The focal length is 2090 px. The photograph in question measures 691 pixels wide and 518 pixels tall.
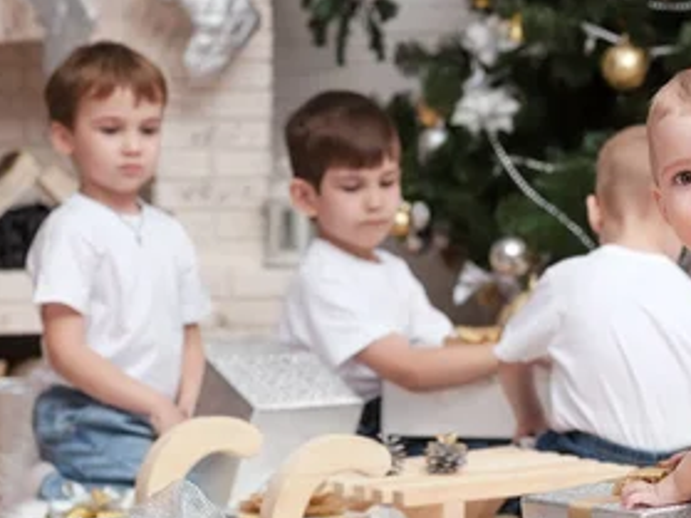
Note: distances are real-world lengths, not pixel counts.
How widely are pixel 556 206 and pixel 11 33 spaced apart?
5.66ft

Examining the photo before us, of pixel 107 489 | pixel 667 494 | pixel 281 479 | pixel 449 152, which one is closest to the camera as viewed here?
pixel 667 494

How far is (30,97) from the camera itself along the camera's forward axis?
6.02 metres

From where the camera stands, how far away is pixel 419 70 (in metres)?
5.04

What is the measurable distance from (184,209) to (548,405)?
2.32m

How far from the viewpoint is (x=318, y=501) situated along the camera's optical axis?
2.98 meters

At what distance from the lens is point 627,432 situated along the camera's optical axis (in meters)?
3.19

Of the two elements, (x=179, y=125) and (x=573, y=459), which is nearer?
(x=573, y=459)

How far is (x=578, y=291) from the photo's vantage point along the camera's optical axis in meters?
3.19

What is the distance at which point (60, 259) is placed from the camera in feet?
11.5

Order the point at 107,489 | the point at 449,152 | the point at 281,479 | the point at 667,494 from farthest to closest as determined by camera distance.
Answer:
the point at 449,152
the point at 107,489
the point at 281,479
the point at 667,494

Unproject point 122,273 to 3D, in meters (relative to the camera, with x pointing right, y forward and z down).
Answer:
(-0.37, 3.55, 0.03)

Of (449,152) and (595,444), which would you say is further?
(449,152)

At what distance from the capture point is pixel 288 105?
235 inches

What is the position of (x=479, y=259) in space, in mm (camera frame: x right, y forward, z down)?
(317, 4952, 0)

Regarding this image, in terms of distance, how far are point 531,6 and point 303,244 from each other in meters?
1.21

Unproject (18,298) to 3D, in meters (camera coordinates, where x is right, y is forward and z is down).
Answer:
(-0.84, 5.42, 0.10)

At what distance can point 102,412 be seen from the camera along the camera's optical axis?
139 inches

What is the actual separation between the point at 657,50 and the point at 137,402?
169cm

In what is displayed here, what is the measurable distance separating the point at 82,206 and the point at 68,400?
330mm

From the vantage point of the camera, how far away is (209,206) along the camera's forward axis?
5598mm

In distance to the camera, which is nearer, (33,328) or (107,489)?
(107,489)

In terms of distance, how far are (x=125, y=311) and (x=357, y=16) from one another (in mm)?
2356
